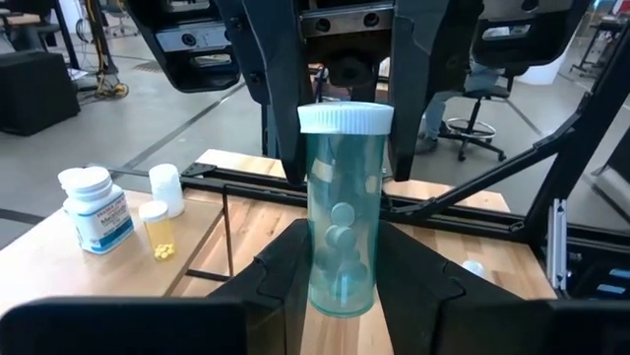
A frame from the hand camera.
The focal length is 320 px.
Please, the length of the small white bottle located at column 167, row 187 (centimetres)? 6.7 cm
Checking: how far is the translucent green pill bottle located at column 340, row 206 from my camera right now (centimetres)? 9.3 cm
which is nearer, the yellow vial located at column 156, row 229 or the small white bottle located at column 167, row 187 the yellow vial
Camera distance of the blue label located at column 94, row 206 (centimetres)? 32.1 cm
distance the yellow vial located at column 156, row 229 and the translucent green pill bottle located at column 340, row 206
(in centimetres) 29.3 cm
